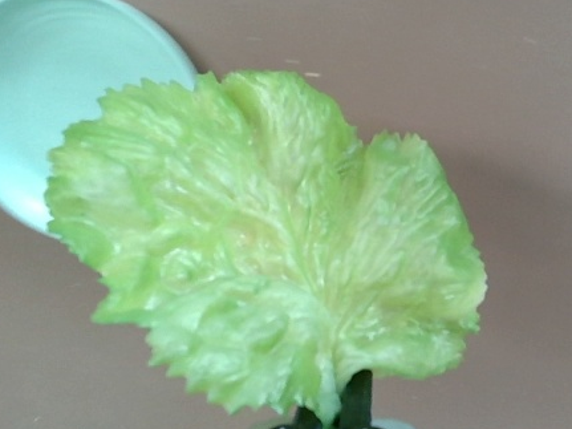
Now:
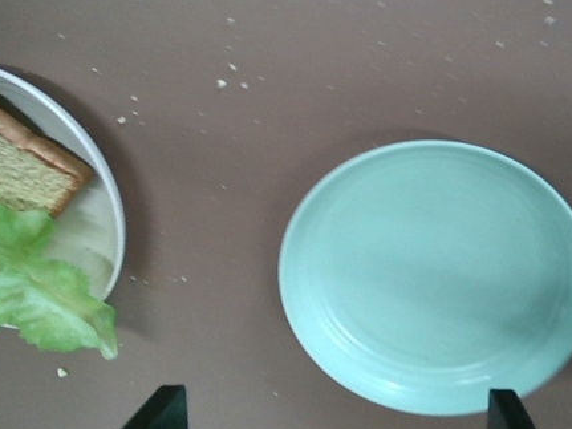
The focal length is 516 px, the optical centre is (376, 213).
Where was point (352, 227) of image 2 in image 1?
[19, 75]
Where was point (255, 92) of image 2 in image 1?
out of view
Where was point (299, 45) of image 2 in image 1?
out of view
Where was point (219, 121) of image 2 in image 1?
out of view
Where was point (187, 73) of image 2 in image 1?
out of view
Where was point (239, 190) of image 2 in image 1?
out of view
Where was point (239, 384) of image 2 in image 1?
out of view
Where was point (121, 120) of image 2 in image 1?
out of view
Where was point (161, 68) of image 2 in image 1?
out of view
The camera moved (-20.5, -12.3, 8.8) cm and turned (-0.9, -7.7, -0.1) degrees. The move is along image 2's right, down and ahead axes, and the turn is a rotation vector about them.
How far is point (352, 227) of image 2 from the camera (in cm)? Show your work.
Match in image 1: (19, 75)
Lens distortion: small
Without the rotation = (19, 75) rotated by (0.9, 7.7, 0.1) degrees = (112, 77)
Disparity in x = 112 - 352 = -240 px
Pixels from centre = 112 - 376 = -264 px
Depth = (focal length × move right - pixels from centre × move ahead) / disparity = (516 × (-20.5) - (-264) × 8.8) / (-240) = (-10578 - (-2323.2)) / (-240) = -8254.8 / (-240) = 34.4 cm
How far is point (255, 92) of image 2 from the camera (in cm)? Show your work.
Match in image 1: out of view, so can't triangulate
Depth ≈ 31.7 cm
